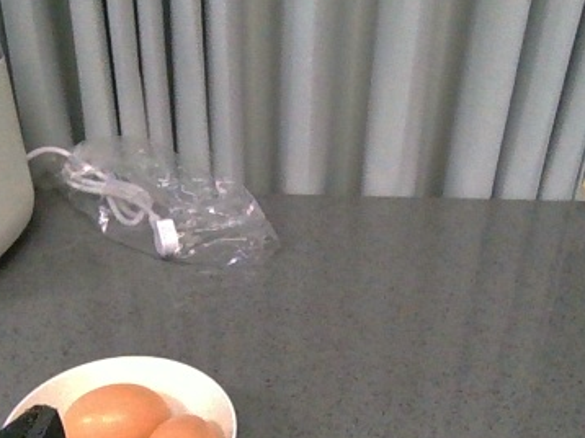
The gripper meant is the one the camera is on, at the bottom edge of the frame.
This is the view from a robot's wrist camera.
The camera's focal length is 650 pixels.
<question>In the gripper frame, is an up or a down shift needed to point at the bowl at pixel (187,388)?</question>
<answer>Shift down.</answer>
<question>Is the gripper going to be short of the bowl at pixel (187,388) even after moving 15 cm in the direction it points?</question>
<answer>yes</answer>
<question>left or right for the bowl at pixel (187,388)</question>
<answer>Hmm, left.</answer>
